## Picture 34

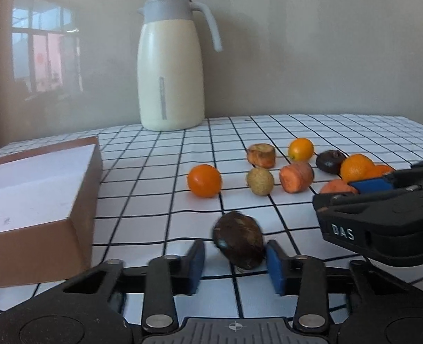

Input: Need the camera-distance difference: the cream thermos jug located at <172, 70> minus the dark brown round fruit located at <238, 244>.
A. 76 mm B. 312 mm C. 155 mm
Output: B. 312 mm
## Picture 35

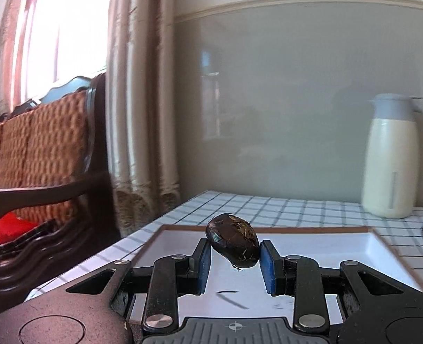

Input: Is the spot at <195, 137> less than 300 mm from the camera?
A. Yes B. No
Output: B. No
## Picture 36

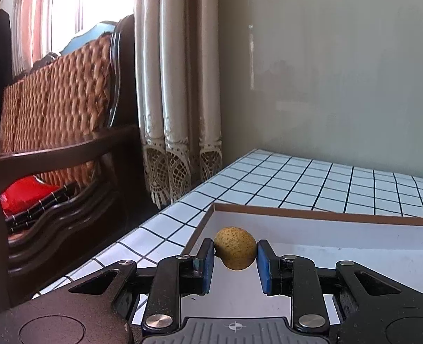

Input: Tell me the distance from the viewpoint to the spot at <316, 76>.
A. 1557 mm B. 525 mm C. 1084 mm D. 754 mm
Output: B. 525 mm
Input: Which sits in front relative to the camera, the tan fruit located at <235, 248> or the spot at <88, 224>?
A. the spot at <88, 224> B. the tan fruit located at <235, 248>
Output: B. the tan fruit located at <235, 248>
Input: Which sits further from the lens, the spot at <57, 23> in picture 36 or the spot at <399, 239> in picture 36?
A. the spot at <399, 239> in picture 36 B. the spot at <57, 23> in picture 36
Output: B. the spot at <57, 23> in picture 36
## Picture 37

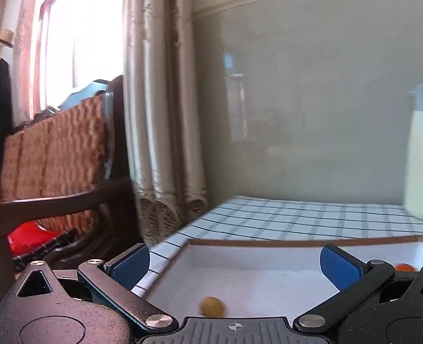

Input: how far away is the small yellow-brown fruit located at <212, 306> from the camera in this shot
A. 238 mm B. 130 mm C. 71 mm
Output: A. 238 mm
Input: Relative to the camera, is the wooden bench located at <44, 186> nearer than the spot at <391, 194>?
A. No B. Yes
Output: A. No
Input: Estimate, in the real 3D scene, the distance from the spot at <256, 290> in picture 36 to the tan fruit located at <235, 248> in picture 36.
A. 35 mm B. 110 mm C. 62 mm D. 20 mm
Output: B. 110 mm
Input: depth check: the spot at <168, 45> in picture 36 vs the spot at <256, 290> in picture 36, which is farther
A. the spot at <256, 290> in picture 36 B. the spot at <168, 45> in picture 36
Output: B. the spot at <168, 45> in picture 36
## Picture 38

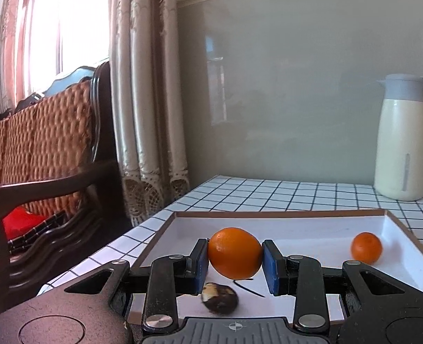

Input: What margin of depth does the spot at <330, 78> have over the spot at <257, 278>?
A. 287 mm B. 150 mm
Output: A. 287 mm
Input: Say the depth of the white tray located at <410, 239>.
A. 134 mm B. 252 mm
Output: B. 252 mm
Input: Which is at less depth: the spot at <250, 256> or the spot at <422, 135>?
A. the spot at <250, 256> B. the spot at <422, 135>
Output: A. the spot at <250, 256>
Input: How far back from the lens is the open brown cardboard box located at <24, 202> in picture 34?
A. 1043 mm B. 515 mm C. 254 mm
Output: C. 254 mm
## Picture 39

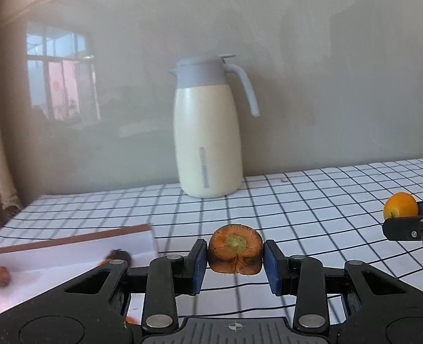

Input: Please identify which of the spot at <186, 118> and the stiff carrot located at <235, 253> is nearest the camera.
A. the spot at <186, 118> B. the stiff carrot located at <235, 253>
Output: B. the stiff carrot located at <235, 253>
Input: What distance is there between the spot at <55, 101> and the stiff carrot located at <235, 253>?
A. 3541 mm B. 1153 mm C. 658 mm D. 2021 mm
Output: C. 658 mm
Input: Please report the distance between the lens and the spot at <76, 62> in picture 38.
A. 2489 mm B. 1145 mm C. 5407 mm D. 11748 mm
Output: B. 1145 mm
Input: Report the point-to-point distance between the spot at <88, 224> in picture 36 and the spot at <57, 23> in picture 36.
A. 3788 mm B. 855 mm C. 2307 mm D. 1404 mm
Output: D. 1404 mm
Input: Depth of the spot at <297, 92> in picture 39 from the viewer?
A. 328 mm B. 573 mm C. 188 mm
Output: B. 573 mm
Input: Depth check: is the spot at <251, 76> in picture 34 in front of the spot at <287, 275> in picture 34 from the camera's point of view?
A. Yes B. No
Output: B. No
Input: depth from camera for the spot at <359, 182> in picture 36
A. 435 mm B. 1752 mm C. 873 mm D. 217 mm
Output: A. 435 mm
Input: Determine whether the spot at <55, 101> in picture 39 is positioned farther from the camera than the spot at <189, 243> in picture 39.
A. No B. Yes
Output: B. Yes
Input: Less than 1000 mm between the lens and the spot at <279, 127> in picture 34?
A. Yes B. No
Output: A. Yes
